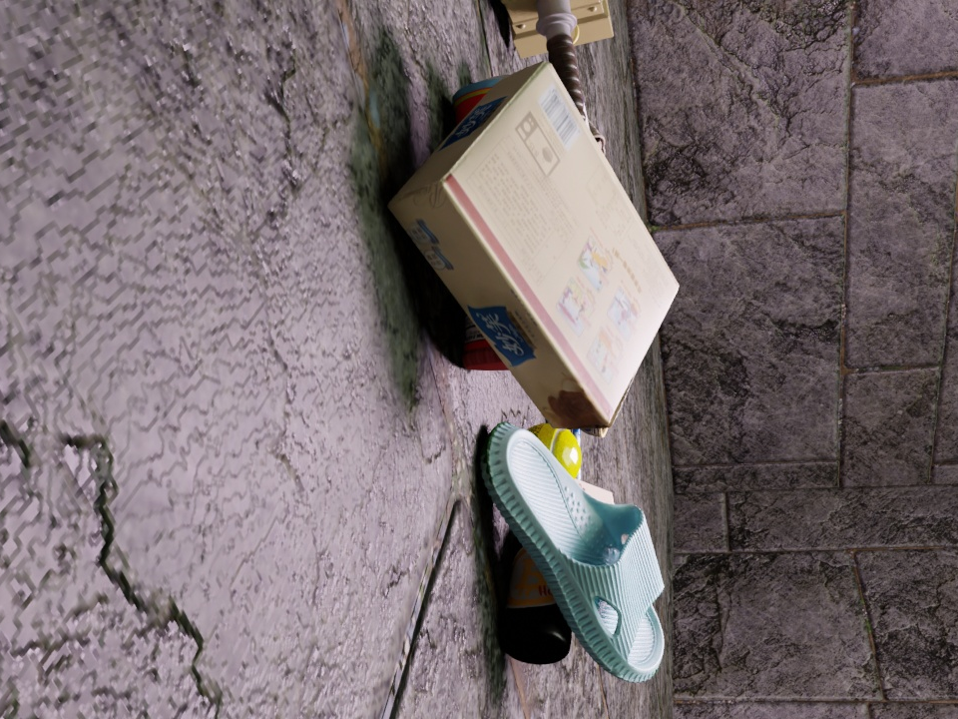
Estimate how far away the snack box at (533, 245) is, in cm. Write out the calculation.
Endpoints: (451, 131), (635, 377)
Actual size ≈ 21.4 cm
Size in the image = √((635 - 451)² + (377 - 131)²) = 307 px
Focal length ≈ 920 px
Depth = focal length · actual size / size in the image = 920 · 21.4 / 307 = 64.1 cm
